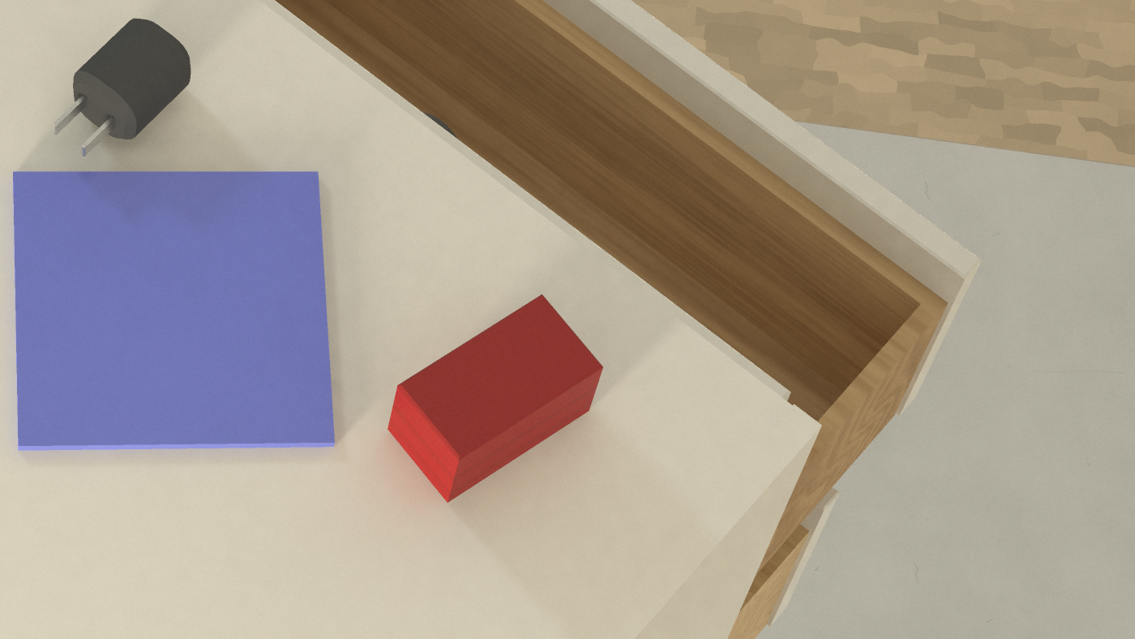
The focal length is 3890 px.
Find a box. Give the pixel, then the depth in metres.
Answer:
[494, 397], 1.277 metres

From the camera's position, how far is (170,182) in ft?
4.374

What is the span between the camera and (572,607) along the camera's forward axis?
1282 mm

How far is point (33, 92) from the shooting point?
1.346 meters

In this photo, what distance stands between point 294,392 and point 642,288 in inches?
5.35

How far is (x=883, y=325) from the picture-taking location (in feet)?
5.217

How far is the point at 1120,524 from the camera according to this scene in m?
1.968

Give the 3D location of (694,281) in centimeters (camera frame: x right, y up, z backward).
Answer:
(5.4, 1.6, -166.3)

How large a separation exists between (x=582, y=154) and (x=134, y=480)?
16.45 inches

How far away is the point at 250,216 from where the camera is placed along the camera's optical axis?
1331 mm

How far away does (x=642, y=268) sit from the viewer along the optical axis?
1.663 meters

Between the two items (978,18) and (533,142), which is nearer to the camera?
(533,142)

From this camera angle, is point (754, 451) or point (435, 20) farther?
point (435, 20)

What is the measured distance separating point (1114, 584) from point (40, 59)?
78.6 cm

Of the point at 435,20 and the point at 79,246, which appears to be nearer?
the point at 79,246

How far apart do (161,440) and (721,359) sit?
19.5 centimetres

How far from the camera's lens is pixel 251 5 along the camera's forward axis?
1.376m

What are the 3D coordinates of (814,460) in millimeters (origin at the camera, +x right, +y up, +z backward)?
(97, -55, -1529)
